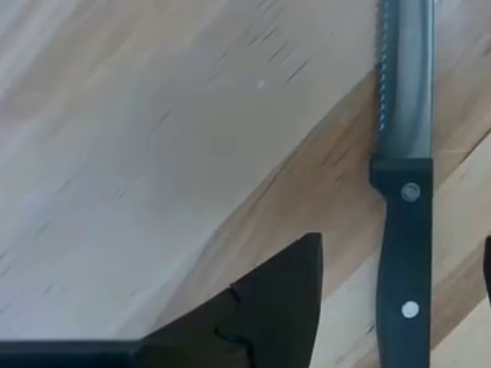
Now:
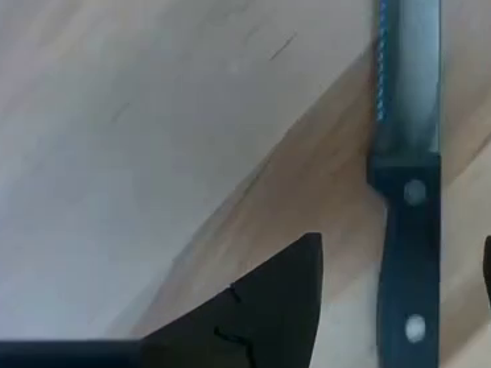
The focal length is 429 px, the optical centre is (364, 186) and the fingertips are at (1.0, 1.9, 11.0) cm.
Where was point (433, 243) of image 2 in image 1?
[426, 236]
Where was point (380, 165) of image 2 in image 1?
[381, 168]
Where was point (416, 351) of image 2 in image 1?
[410, 334]
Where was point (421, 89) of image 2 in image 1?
[416, 105]
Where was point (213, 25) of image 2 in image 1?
[238, 52]
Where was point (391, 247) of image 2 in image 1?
[389, 239]
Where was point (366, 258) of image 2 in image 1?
[368, 250]
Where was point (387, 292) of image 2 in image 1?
[385, 280]
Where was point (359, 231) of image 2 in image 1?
[362, 226]
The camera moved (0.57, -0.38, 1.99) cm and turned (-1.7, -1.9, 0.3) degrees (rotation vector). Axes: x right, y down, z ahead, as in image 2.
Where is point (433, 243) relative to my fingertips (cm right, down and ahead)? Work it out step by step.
In image 1: (426, 236)
Lens distortion: small
Corrected for the turn = (426, 236) rotated by (1.7, 1.9, -0.3) degrees = (441, 223)
Shift in y = 223 - 243 = -20 px
Pixels from centre = 223 - 186 = 37 px
Depth = (focal length · move down - pixels from centre · move ahead) / shift = (429 · (-0.38) - 37 · 1.99) / (-20) = (-163.02 - 73.63) / (-20) = -236.65 / (-20) = 11.8 cm
Right of the camera = (x - centre x) · depth / focal length = (433 - 364) · 11.8 / 429 = 1.9 cm
Down from the camera = (y - centre y) · depth / focal length = (243 - 186) · 11.8 / 429 = 1.6 cm
From the fingertips = (right, down, depth) - fingertips = (1.9, 1.6, 11.8) - (1.0, 1.9, 11.0) = (0.9, -0.3, 0.8) cm
Is that point where the fingertips would close? maybe
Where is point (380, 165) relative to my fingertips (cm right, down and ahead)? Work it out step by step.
In image 1: (381, 168)
Lens distortion: small
Corrected for the turn = (381, 168) rotated by (1.7, 1.9, -0.3) degrees = (395, 155)
Shift in x = 395 - 380 = 15 px
Pixels from centre = 395 - 364 = 31 px
Depth = (focal length · move right - pixels from centre · move ahead) / shift = (429 · 0.57 - 31 · 1.99) / 15 = (244.53 - 61.69) / 15 = 182.84 / 15 = 12.2 cm
Right of the camera = (x - centre x) · depth / focal length = (380 - 364) · 12.2 / 429 = 0.5 cm
Down from the camera = (y - centre y) · depth / focal length = (165 - 186) · 12.2 / 429 = -0.6 cm
From the fingertips = (right, down, depth) - fingertips = (0.5, -0.6, 12.2) - (1.0, 1.9, 11.0) = (-0.5, -2.5, 1.2) cm
Is that point where the fingertips would close? no
